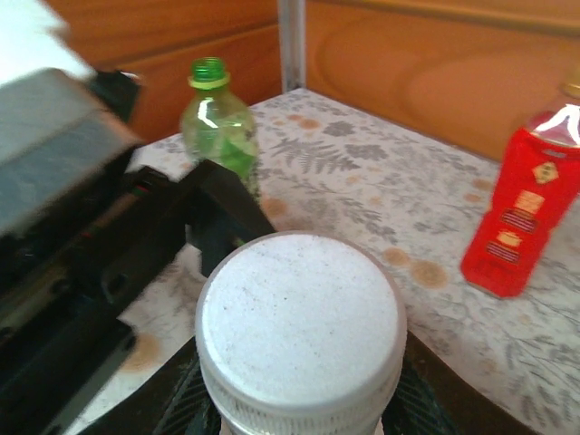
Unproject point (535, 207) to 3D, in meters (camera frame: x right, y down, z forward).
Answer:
(0.200, -0.011, 0.287)

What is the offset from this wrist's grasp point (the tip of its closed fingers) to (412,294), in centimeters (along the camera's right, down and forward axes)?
(12.4, 4.4, 26.8)

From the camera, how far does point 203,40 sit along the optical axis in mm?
680

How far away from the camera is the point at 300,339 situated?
63 millimetres

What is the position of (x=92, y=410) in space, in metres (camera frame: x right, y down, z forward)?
(-0.165, 0.158, 0.291)

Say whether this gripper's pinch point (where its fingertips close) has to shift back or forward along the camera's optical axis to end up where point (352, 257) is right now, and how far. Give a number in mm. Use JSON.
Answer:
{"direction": "back", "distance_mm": 21}

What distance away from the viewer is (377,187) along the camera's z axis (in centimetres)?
50.9

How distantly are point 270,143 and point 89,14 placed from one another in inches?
13.40

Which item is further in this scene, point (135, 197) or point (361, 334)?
point (135, 197)

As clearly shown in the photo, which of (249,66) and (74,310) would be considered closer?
(74,310)

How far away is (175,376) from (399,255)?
373mm

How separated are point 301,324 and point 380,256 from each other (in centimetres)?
35.7

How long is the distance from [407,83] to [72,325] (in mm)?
665

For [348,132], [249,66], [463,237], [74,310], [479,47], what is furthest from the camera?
[249,66]

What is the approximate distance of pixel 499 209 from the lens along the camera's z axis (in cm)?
30.9

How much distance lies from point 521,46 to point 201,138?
0.48 m

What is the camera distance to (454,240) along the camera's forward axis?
42.1 centimetres

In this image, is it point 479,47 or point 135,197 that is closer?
point 135,197

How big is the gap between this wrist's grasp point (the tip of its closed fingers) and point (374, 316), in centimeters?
3.6

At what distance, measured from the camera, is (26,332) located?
0.385 ft

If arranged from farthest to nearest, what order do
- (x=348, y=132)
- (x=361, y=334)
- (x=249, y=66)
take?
1. (x=249, y=66)
2. (x=348, y=132)
3. (x=361, y=334)

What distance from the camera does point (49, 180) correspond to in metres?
0.07

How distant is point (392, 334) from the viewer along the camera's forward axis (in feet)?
0.21

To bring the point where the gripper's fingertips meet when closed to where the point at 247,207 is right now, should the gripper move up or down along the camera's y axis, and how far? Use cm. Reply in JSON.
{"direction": "up", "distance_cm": 3.8}

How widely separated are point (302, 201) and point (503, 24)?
1.246 feet

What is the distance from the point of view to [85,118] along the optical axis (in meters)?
0.07

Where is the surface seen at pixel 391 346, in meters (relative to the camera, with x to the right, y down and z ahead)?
(0.018, 0.022, 0.062)
